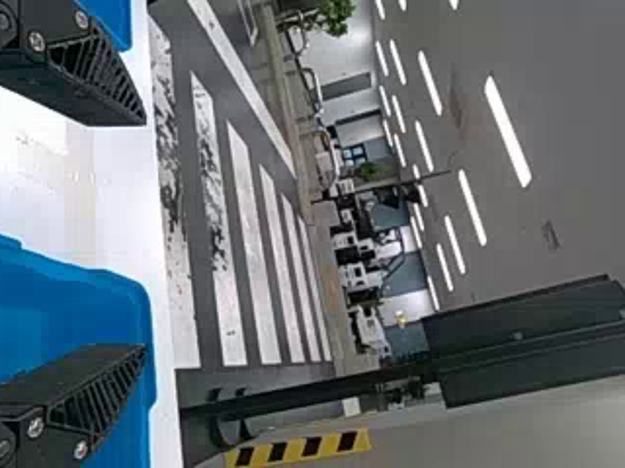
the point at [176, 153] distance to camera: 266 cm
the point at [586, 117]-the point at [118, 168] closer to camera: the point at [118, 168]
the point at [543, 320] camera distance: 154 cm
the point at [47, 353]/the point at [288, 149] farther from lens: the point at [288, 149]
